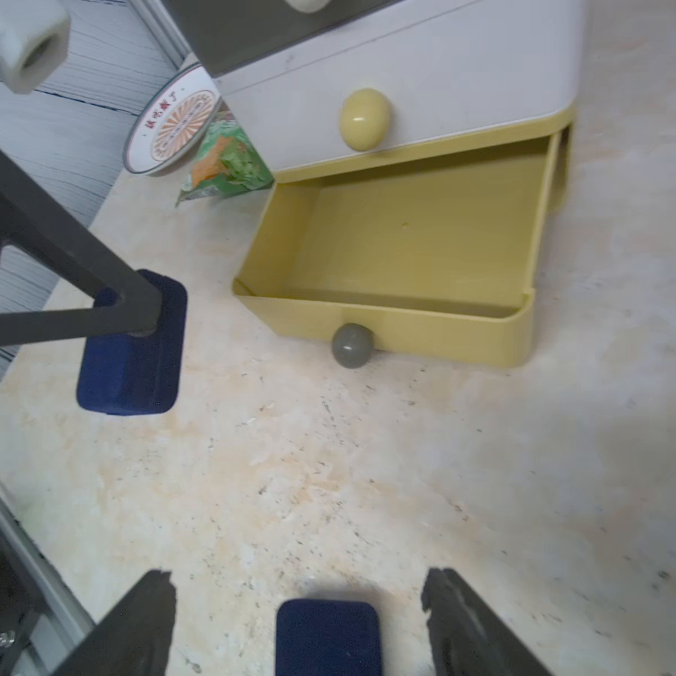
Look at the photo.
Q1. The green snack packet is how far from the camera?
A1. The green snack packet sits about 39.6 cm away.

Q2. distance left right from fingers to the pulled-out yellow plastic drawer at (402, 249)?
A2. Close to 7.7 cm right.

Q3. Is the grey knob at (353, 339) within a radius of 10 cm around the gripper fingertips? Yes or no?
A3. no

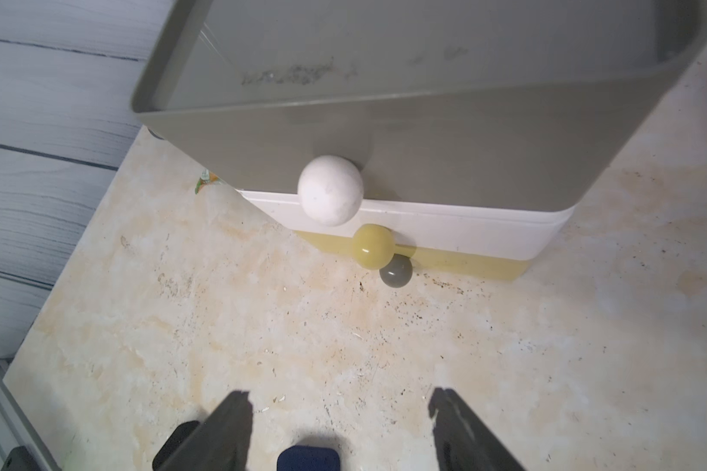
Q4. The yellow knob is how far from the camera?
A4. The yellow knob sits about 18.6 cm away.

Q5. distance left right from fingers to the yellow knob?
A5. Close to 1.9 cm right.

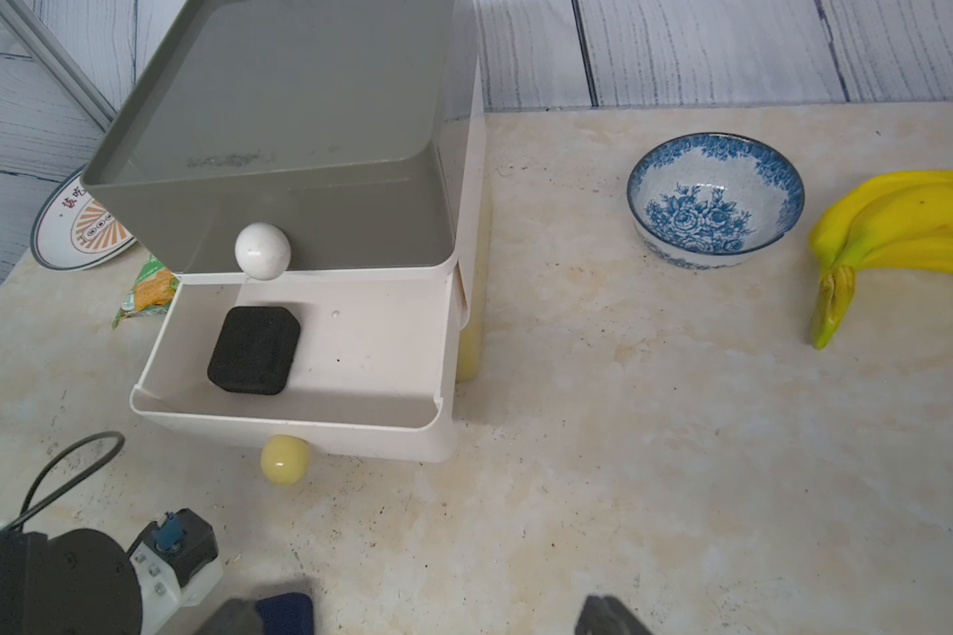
Q6. The yellow knob is how far from the camera?
A6. The yellow knob sits about 26.2 cm away.

Q7. distance left right from fingers to the yellow knob?
A7. Close to 7.9 cm left.

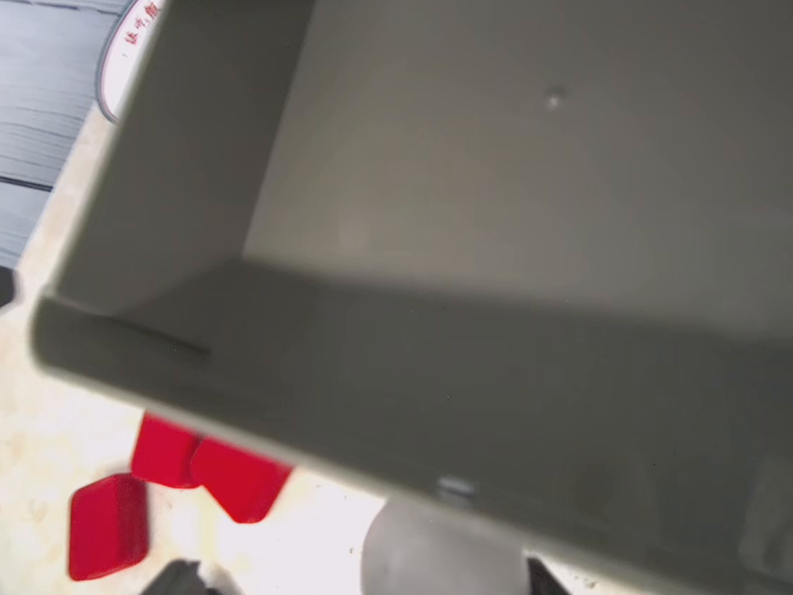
Q8. The red box at (108, 508) is how far from the camera?
A8. The red box at (108, 508) sits about 33.2 cm away.

Q9. distance left right from fingers to the red box at (108, 508)?
A9. Close to 17.3 cm left.

